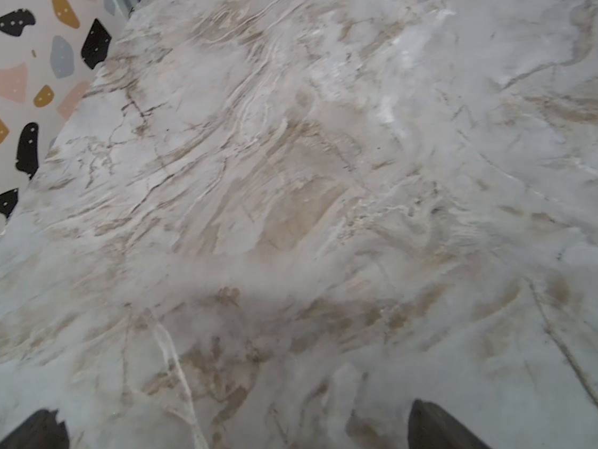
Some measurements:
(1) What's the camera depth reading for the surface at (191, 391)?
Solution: 16.6 centimeters.
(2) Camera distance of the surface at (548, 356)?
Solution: 16.5 centimeters.
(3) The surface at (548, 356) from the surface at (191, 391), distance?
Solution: 15.2 centimeters.
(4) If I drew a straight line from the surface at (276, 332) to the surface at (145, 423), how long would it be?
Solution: 7.4 centimeters.
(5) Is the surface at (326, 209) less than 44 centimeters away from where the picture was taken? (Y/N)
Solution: Y.
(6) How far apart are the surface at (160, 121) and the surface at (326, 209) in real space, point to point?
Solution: 15.0 centimeters.
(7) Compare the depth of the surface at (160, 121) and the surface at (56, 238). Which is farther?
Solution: The surface at (160, 121).
